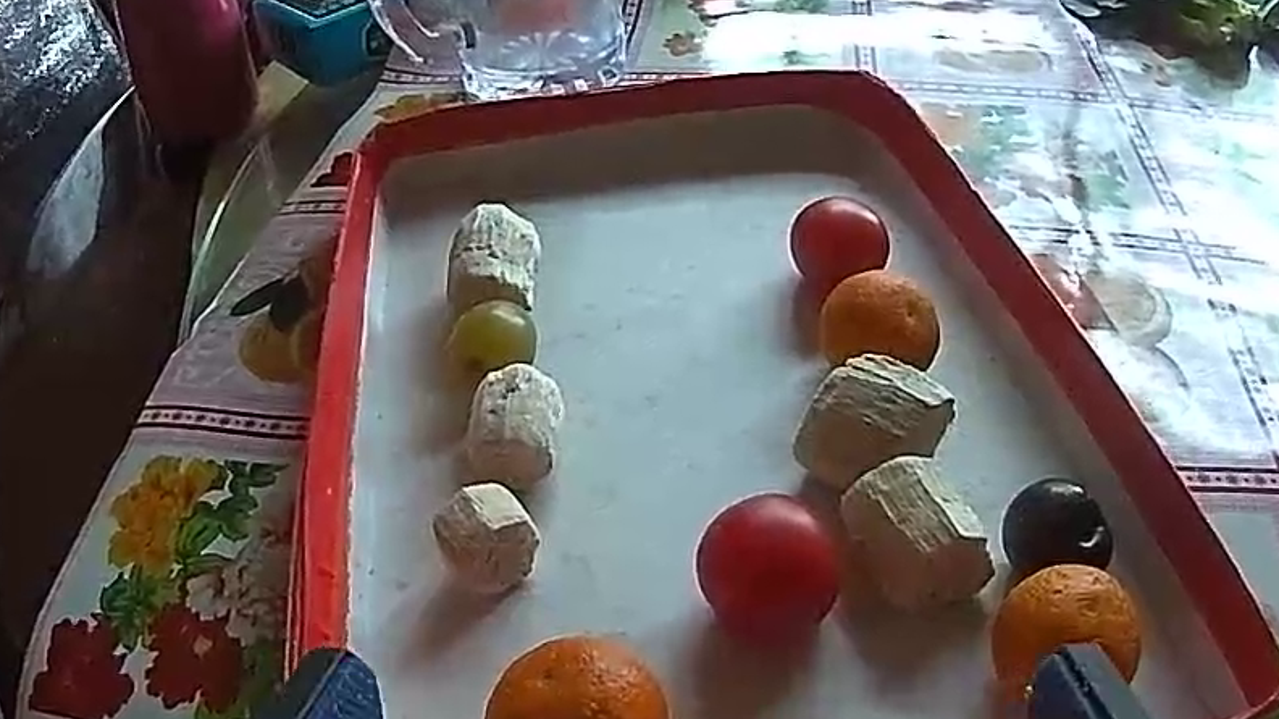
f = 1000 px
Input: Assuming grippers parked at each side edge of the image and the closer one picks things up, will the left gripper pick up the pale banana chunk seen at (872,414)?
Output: no
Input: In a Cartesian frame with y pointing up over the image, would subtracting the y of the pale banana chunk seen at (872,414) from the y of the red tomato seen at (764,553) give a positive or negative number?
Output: negative
